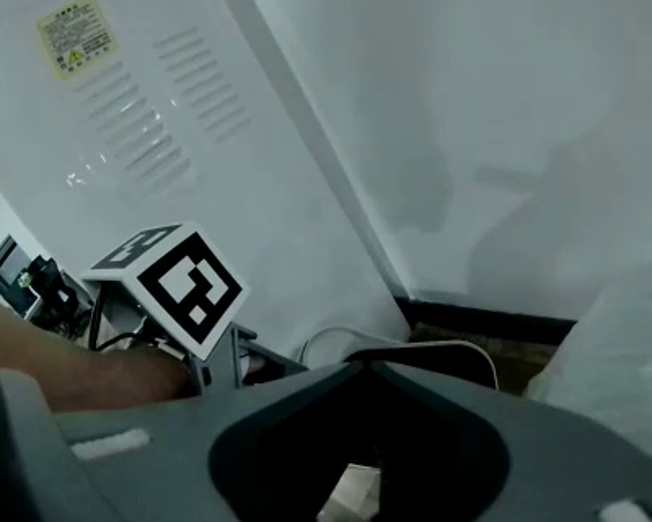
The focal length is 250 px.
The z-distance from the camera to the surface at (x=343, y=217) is 0.348 metres.
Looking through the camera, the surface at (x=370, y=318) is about 0.431 metres away.
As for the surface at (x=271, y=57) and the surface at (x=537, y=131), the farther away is the surface at (x=271, y=57).
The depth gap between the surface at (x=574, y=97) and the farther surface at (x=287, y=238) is 0.187 metres.
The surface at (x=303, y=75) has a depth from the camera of 0.249 metres.
